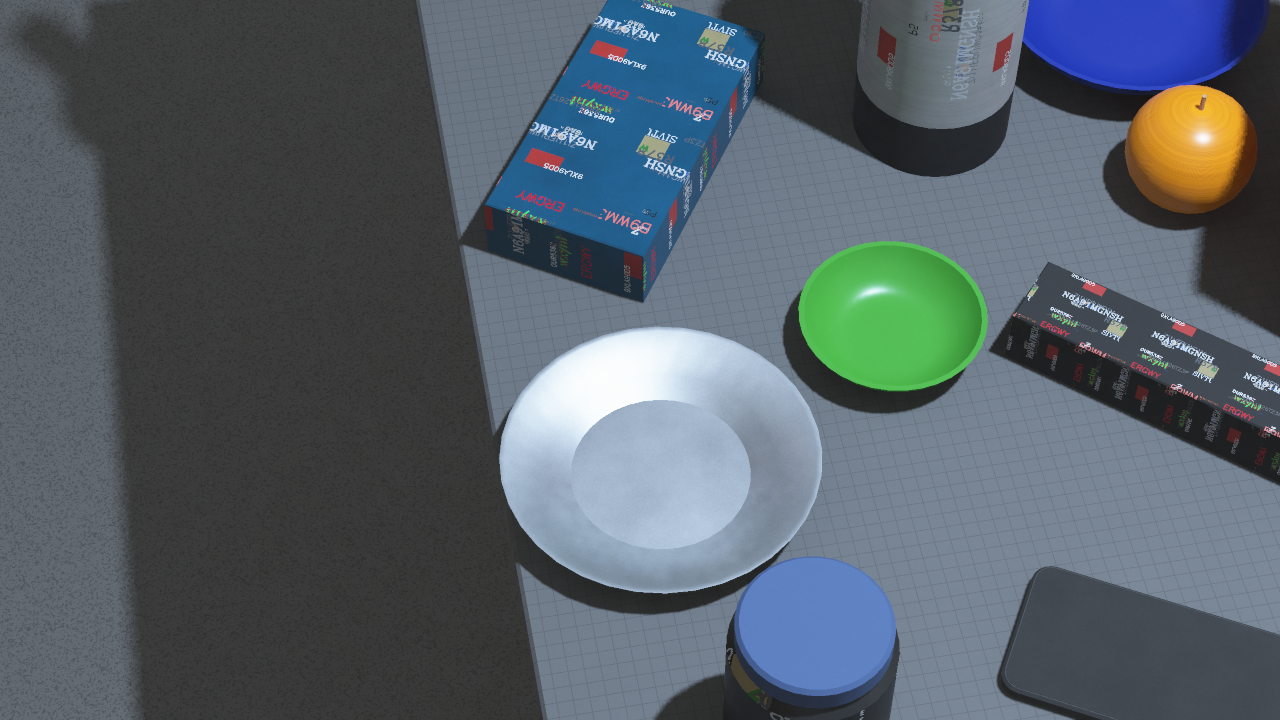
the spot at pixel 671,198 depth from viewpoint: 1.36 metres
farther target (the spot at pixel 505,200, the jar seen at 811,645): the spot at pixel 505,200
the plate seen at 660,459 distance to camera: 1.30 metres
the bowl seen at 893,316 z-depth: 1.35 metres
